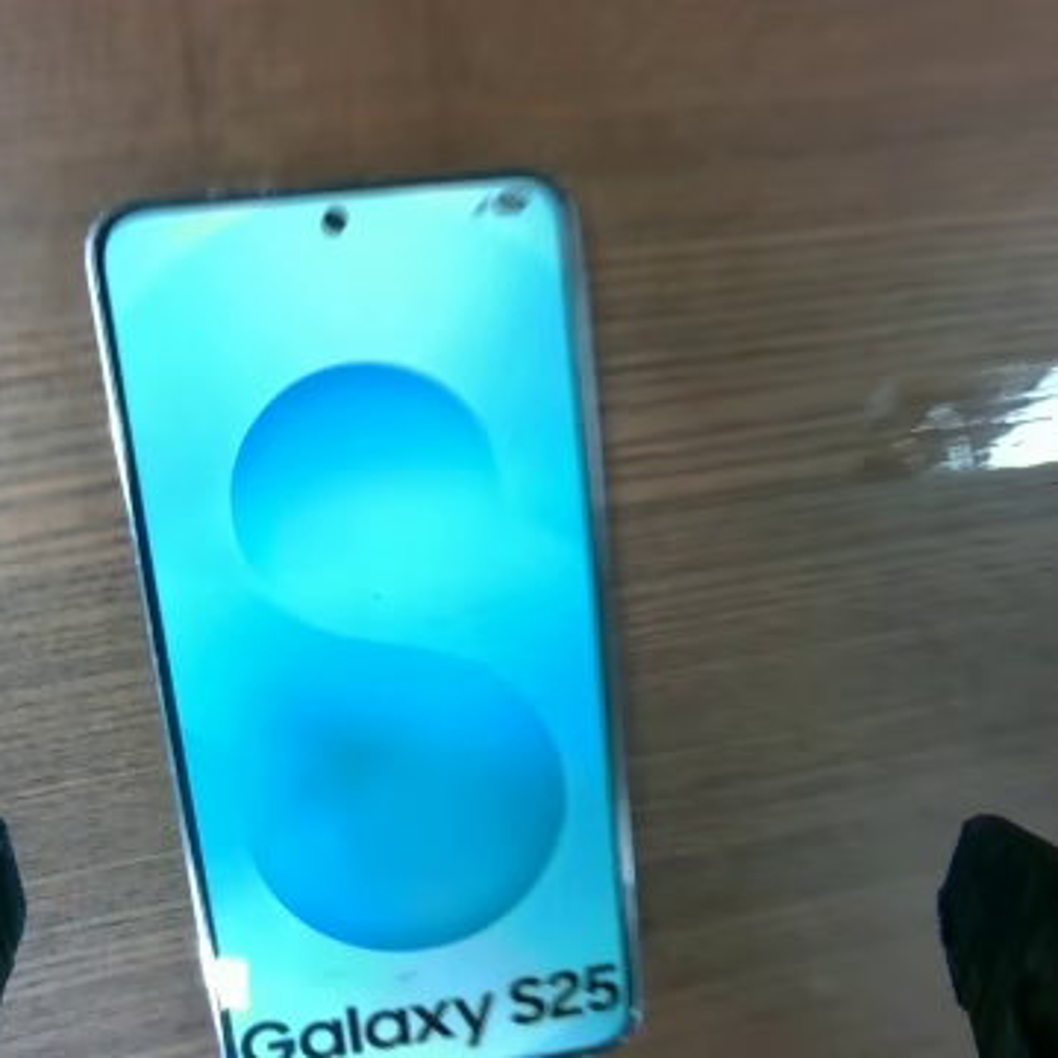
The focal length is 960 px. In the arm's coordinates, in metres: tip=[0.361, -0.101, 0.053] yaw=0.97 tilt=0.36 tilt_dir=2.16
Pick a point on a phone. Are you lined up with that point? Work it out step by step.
Phone: at (348, 357)
Spot straight below the gripper: (433, 700)
Offset right in the image ~ -0.013 m
Offset up in the image ~ 0.053 m
Image right, in the arm's axes = (cos(yaw), sin(yaw)) = (cos(0.97), sin(0.97)) = (0.565, 0.825)
Image up, in the arm's axes = (-sin(yaw), cos(yaw)) = (-0.825, 0.565)
Move = offset right * image right + offset up * image up = -0.013 * (0.565, 0.825) + 0.053 * (-0.825, 0.565) = (-0.051, 0.019) m
Goal = tip + move = (0.361, -0.101) + (-0.051, 0.019) = (0.310, -0.082) m
Length of the move = sqrt((-0.051)**2 + 0.019**2) = 0.054 m
Lined up (within 0.02 m)? 0.054 >= 0.02, so no
